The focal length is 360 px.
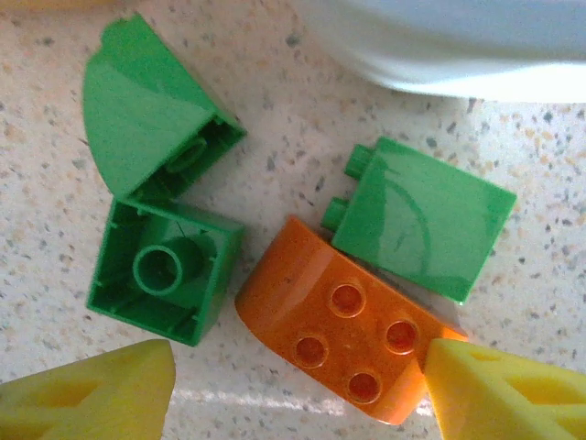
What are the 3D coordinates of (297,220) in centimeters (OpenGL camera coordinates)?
(0.1, 0.1, -10.1)

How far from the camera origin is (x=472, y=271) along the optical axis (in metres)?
0.092

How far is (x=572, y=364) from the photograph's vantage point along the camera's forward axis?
0.350 feet

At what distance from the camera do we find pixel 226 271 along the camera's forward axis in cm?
10.5

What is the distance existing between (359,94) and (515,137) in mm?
47

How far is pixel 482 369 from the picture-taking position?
0.072 meters

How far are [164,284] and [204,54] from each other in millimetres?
69

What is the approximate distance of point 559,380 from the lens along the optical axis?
6.8cm

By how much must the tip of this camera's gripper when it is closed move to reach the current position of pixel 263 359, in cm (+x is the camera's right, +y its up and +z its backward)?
(-1.1, -0.9, -2.2)

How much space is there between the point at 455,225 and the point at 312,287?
40 mm

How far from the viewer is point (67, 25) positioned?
0.111 metres

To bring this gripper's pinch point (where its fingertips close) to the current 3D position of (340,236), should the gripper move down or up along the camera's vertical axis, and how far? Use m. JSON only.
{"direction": "up", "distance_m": 0.031}

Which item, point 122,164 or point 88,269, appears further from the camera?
point 88,269

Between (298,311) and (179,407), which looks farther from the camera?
(179,407)

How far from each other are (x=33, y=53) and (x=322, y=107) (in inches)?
3.69

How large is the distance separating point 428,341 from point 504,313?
32mm

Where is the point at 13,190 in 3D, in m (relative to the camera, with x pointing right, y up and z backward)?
(-0.093, 0.011, -0.117)

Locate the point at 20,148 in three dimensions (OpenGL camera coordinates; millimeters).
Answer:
(-89, 24, -116)

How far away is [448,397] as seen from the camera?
8.2cm

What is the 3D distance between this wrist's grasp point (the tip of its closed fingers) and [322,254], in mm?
27

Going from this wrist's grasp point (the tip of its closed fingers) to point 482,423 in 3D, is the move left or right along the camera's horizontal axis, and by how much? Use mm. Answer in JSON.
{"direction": "right", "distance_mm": 35}

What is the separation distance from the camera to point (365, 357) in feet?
0.303

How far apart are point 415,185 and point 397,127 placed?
0.91 inches

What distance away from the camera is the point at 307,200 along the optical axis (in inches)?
4.31
